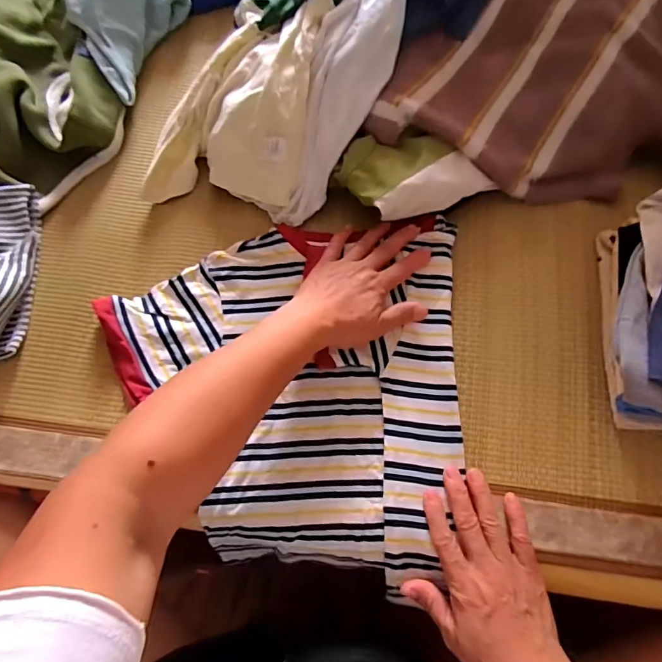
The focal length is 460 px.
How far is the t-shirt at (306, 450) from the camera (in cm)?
46.5
